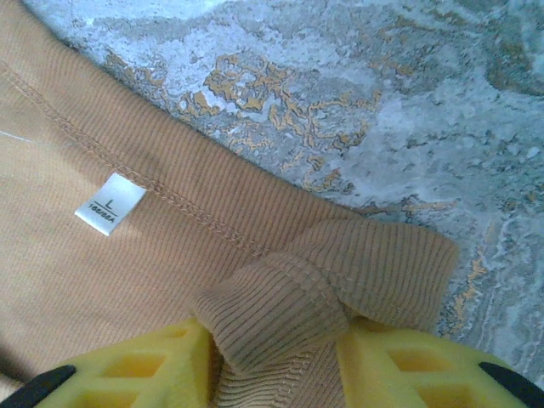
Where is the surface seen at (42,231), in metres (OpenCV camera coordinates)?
(-0.082, 0.010, 0.117)

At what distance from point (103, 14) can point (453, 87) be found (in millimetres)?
106

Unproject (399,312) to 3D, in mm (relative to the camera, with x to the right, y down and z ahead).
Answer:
(30, 25, 78)

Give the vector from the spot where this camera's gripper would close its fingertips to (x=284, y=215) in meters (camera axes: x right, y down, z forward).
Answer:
(0.002, -0.032, 0.002)

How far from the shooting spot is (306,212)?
0.094 metres

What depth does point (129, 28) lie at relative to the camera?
103 mm

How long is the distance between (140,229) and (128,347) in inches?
1.62

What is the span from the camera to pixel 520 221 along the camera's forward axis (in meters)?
0.082

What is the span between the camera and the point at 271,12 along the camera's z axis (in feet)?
0.302

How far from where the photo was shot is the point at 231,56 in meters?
0.096

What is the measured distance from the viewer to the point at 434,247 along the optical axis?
83mm

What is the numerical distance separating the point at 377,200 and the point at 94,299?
0.327 ft

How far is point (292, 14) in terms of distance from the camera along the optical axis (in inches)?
3.57

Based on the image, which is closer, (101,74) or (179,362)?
(179,362)

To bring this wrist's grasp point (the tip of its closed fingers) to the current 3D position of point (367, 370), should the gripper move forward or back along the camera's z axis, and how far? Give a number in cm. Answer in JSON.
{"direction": "back", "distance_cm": 2.6}

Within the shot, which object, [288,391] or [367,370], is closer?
[367,370]

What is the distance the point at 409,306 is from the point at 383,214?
25mm

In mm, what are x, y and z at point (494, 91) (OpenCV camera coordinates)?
(55, -28, 81)

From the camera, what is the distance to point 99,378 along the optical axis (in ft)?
0.201

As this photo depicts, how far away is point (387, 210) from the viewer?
0.090 m

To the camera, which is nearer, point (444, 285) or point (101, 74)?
point (444, 285)

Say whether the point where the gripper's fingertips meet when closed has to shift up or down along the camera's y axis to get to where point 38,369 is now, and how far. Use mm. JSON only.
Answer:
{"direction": "down", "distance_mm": 27}

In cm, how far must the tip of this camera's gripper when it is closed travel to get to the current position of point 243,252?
2.4

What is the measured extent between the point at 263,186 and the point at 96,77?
0.213 feet
